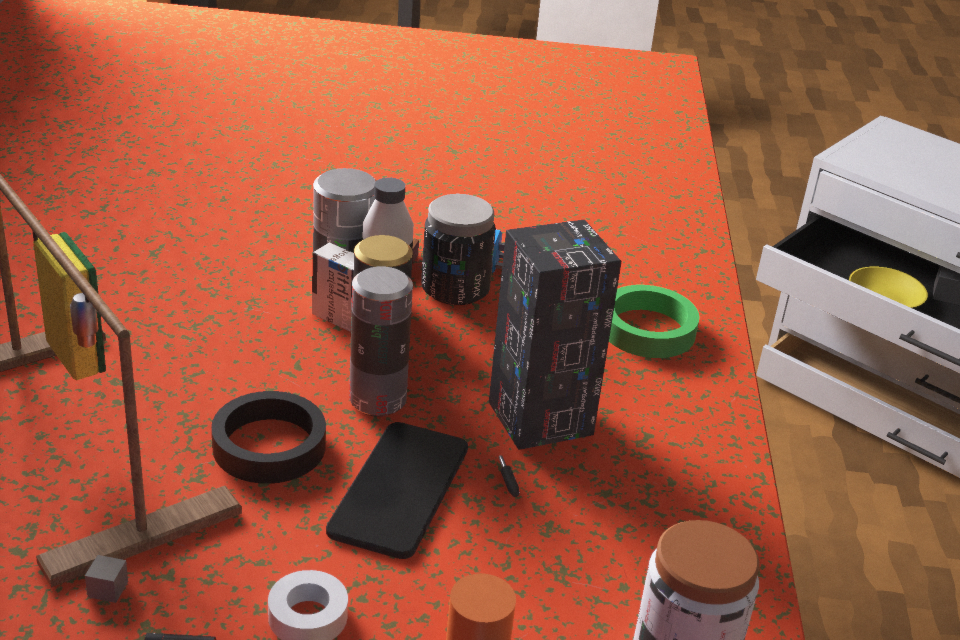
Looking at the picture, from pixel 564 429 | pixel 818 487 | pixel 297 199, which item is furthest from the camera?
pixel 818 487

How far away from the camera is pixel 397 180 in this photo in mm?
1267

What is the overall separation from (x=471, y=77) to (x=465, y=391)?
0.738 metres

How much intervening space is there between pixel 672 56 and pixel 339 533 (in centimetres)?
115.5

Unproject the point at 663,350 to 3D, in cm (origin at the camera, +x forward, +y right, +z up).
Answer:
(129.9, 18.3, -3.0)

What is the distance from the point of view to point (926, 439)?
2616 mm

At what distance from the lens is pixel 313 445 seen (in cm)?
111.4

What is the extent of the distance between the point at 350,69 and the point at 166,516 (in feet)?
3.099

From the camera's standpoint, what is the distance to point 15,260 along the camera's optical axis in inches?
53.64

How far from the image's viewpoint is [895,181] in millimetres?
2571

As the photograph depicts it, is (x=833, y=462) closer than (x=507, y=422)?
No

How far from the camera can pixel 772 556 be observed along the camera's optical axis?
3.538ft

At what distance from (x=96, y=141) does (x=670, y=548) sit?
99.5 cm

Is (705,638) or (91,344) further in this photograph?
(91,344)

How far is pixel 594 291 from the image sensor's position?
1.096 meters

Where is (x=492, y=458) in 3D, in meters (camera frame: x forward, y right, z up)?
(1.155, 0.011, -0.123)

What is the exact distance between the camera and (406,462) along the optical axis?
1129mm
